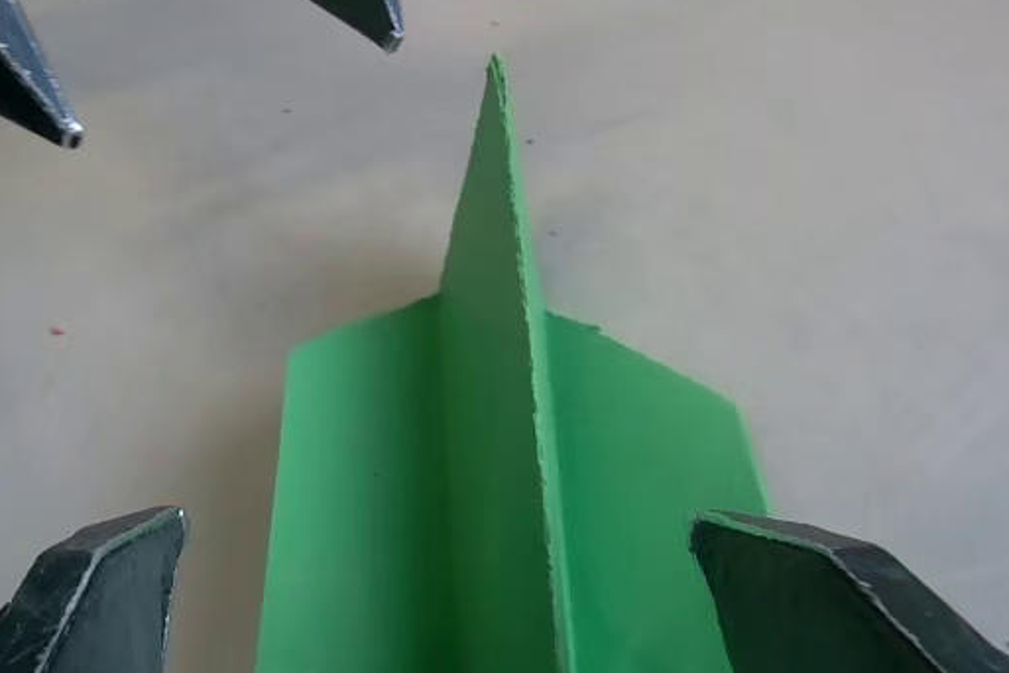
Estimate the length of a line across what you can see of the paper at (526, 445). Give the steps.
Real size ≈ 8.6 cm
Edge pixels: (281, 430), (752, 459)
Apparent size = sqrt((752 - 281)^2 + (459 - 430)^2) = 472 px
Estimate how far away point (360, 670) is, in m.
0.126
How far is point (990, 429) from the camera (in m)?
0.138
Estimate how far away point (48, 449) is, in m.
0.155
